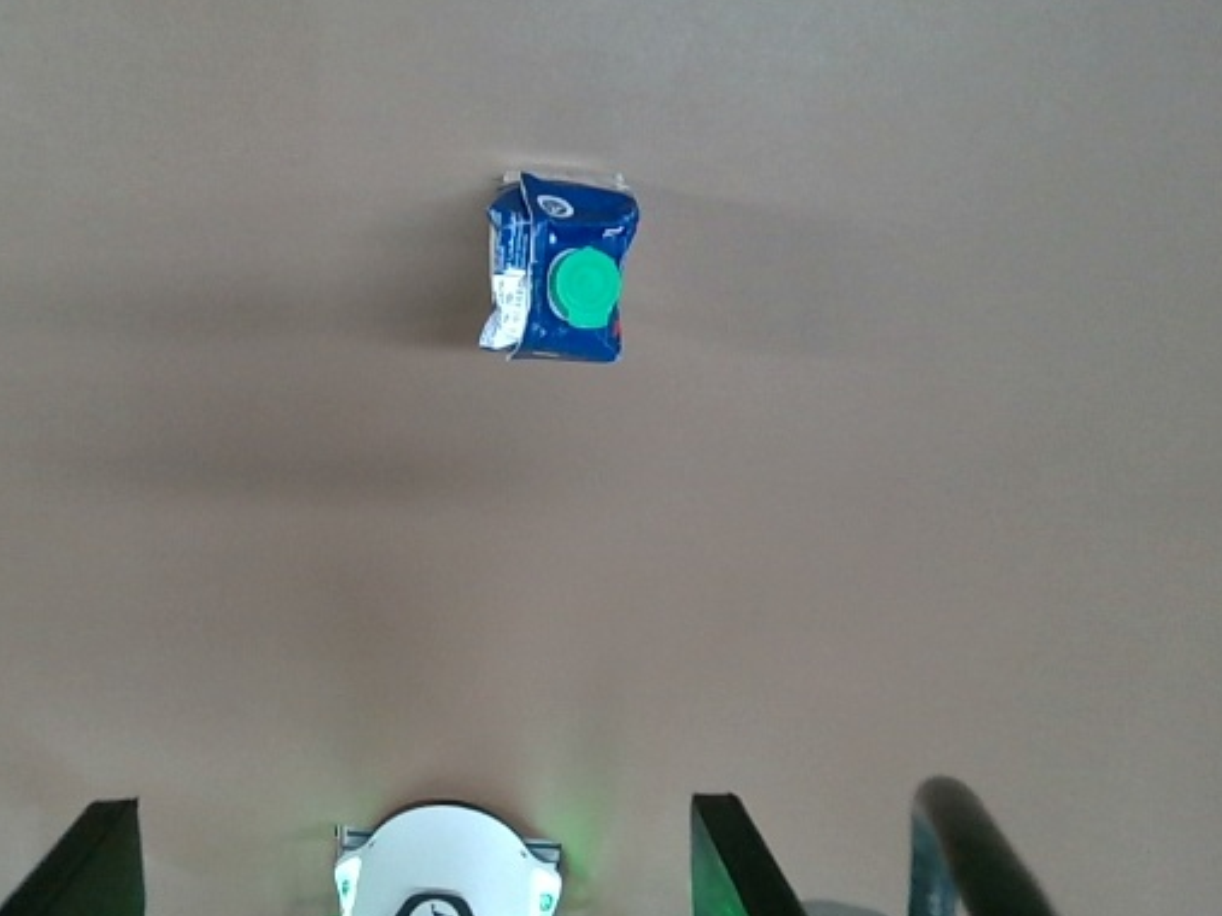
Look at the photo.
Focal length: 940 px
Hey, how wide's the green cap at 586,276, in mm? 32 mm
